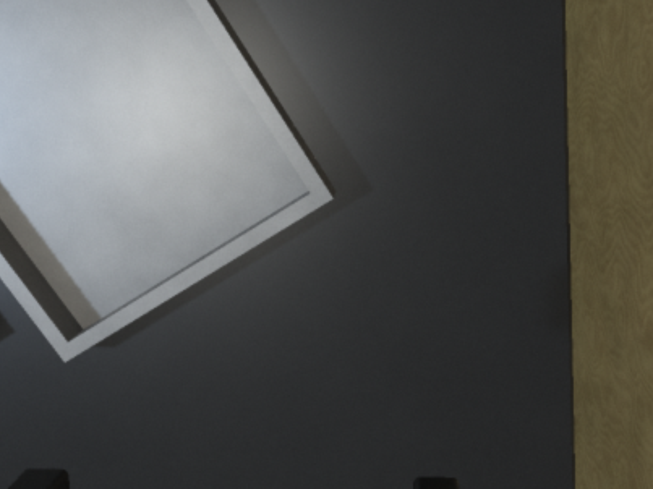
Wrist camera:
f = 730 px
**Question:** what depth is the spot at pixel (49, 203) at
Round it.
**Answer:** Measured from the camera, the spot at pixel (49, 203) is 34 centimeters away.

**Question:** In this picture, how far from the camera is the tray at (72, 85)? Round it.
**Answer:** The depth at the tray at (72, 85) is 32 centimeters.

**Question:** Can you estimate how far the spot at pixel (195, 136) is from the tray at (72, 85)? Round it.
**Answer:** The spot at pixel (195, 136) lies at a distance from the tray at (72, 85) of about 6 centimeters.

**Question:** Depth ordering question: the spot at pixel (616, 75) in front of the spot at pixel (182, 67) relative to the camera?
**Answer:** No.

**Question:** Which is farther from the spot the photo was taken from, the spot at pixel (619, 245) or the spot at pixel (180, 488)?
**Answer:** Ranking the spot at pixel (619, 245) and the spot at pixel (180, 488) by depth, the farther comes out as the spot at pixel (619, 245).

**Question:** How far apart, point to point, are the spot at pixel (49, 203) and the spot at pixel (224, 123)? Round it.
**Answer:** The segment joining the spot at pixel (49, 203) and the spot at pixel (224, 123) has a length of 9 centimeters.

